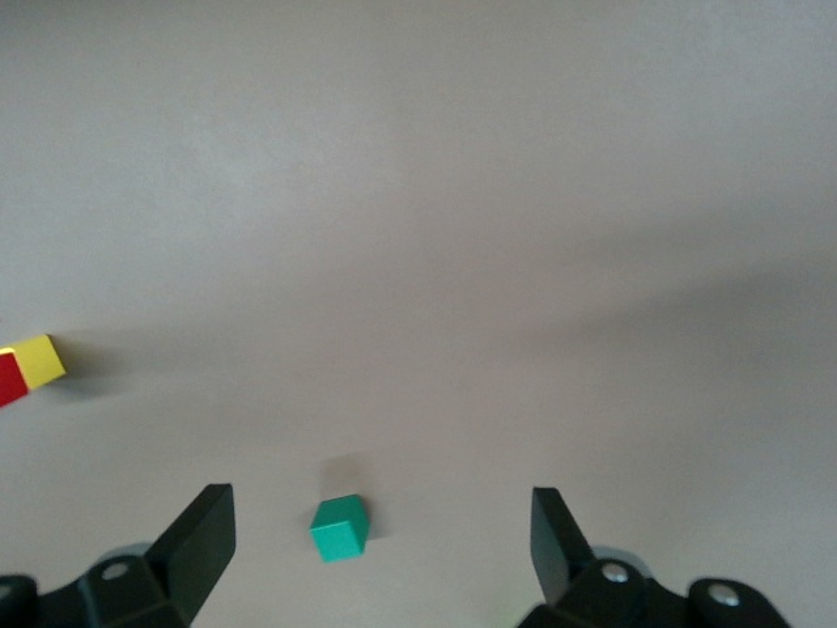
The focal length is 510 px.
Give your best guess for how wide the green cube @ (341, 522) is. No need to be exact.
7 centimeters

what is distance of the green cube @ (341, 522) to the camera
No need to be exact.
56 centimeters

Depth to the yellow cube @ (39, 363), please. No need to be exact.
55 centimeters

